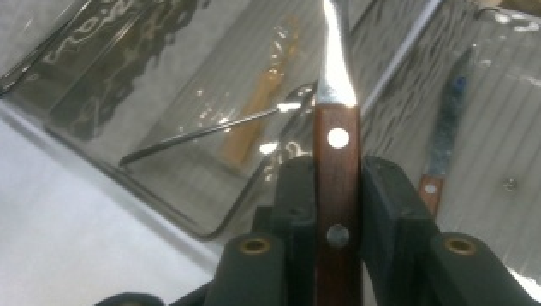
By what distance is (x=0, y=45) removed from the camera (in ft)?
1.298

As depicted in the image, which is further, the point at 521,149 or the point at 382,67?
the point at 382,67

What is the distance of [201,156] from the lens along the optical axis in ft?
0.967

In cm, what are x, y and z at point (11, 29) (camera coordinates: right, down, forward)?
(-25.7, -12.3, 39.7)

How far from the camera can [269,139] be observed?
0.281 m

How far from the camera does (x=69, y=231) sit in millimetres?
305

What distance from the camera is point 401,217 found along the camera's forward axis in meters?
0.067

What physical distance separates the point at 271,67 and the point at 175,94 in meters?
0.086

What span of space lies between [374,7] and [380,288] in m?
0.182

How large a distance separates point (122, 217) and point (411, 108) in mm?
229

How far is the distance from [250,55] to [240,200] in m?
0.176

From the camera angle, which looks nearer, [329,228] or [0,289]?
[329,228]

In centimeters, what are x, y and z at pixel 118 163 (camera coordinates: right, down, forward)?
(-12.3, 0.9, 31.7)

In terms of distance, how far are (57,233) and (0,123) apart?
15.0cm

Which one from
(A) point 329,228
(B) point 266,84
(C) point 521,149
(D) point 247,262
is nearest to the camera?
(D) point 247,262

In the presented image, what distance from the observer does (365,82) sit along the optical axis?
25.1cm

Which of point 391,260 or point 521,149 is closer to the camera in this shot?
point 391,260

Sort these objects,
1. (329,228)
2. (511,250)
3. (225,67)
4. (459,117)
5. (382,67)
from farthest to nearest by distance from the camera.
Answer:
(225,67), (382,67), (459,117), (511,250), (329,228)

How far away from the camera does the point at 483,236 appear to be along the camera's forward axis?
0.689ft

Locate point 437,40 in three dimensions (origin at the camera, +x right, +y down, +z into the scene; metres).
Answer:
(0.101, -0.069, 0.218)

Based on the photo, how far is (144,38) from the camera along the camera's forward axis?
1.038ft

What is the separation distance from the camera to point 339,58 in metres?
0.093

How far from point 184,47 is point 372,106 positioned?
198 millimetres
